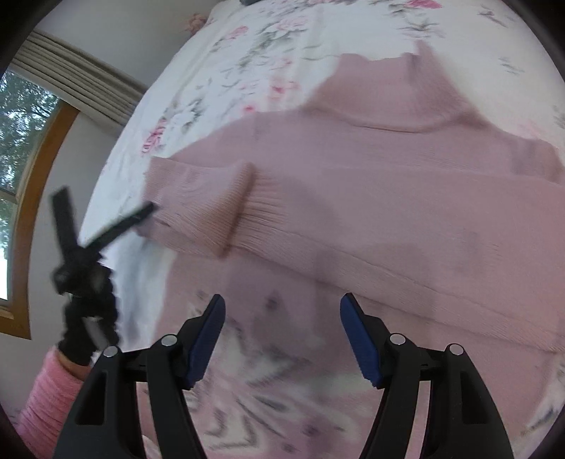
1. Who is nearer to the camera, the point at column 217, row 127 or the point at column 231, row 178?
point at column 231, row 178
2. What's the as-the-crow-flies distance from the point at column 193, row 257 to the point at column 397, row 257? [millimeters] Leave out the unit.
217
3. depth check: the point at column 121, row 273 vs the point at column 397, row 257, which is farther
point at column 121, row 273
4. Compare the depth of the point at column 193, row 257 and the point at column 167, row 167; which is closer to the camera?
point at column 193, row 257
